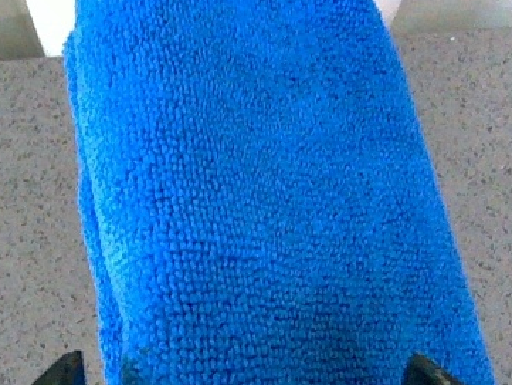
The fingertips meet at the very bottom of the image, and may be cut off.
How far does the towel seen at (258, 263) sit to either side of the jaws?
Answer:
0.006 m right
What forward advance puts the fingertips level with the towel seen at (258, 263)?
Answer:
0.020 m
Per the end effector's camera, does it need to go up or down to point at the towel seen at (258, 263)?
Answer:
up
